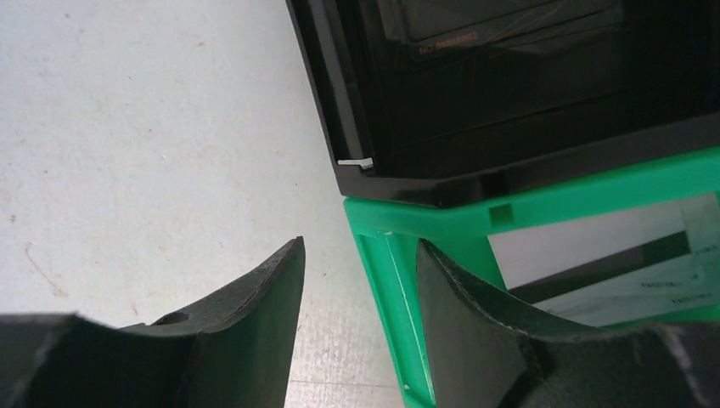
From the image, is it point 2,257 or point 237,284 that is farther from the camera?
point 2,257

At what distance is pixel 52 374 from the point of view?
32 mm

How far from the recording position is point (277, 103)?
18.4cm

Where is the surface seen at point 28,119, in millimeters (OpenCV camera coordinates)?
(-185, -47, 201)

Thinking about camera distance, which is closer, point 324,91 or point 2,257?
point 324,91

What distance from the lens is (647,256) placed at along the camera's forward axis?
177 mm

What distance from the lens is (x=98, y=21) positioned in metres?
0.182

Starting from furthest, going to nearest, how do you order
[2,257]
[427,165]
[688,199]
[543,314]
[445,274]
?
[2,257], [688,199], [427,165], [445,274], [543,314]

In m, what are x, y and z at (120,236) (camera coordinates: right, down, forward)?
(-0.144, 0.019, 0.216)

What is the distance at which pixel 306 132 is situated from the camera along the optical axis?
18.7 centimetres

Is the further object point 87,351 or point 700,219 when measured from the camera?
point 700,219

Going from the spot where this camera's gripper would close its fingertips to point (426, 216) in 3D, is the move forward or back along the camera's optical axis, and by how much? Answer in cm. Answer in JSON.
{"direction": "back", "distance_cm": 2.8}

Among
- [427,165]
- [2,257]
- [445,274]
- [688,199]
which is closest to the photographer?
[445,274]

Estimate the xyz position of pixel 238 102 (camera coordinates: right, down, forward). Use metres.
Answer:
(-0.064, -0.052, 0.186)

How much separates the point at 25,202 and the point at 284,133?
0.167 m

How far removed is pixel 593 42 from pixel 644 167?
87 mm

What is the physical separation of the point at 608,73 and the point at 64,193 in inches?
11.55

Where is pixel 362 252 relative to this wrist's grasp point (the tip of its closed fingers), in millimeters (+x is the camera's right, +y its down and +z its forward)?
(2, 4, 13)

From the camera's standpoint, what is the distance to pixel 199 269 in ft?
0.712

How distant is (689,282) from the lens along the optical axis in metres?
0.180

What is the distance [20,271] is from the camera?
0.231 meters

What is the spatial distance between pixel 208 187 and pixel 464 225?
0.480ft

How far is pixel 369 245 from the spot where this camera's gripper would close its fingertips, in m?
0.013

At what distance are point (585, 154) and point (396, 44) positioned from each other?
0.098 m

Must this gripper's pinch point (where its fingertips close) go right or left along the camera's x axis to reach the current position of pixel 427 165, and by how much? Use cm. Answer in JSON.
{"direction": "right", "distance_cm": 2.6}

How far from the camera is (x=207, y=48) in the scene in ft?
0.591

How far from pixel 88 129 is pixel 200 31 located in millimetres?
86
